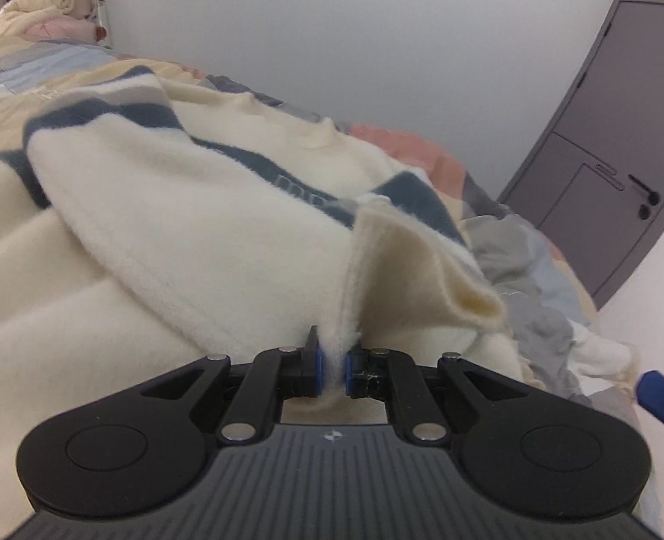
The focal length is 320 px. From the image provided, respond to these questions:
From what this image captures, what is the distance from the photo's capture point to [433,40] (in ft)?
3.78

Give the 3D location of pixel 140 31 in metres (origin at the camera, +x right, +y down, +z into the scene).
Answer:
(-0.989, -1.206, 1.091)

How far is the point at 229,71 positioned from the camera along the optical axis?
1271mm

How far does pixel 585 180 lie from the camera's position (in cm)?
104.0

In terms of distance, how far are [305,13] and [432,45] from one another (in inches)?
23.59

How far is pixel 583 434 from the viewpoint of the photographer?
0.05m

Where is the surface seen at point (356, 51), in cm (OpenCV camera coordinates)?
(10.8, -98.0, 121.4)

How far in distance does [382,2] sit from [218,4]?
753mm

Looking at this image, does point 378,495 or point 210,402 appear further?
point 210,402

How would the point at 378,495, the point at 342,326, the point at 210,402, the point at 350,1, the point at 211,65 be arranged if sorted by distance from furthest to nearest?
the point at 211,65, the point at 350,1, the point at 342,326, the point at 210,402, the point at 378,495

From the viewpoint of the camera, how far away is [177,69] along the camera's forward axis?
0.44 m

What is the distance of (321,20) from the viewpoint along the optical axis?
44.23 inches

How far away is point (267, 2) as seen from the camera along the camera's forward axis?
1063 millimetres

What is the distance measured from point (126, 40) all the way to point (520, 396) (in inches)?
77.66

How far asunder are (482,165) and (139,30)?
1960 mm

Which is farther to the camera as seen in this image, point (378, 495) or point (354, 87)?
point (354, 87)

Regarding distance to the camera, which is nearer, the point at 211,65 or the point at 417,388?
the point at 417,388

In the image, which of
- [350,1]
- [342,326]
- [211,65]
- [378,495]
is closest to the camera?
[378,495]

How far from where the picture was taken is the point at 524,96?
125.9 cm

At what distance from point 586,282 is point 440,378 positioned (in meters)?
1.24

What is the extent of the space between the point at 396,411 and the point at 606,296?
3.926ft

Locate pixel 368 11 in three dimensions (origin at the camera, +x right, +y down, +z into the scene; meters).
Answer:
(0.160, -1.138, 1.090)

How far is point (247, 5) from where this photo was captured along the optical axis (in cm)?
106.7
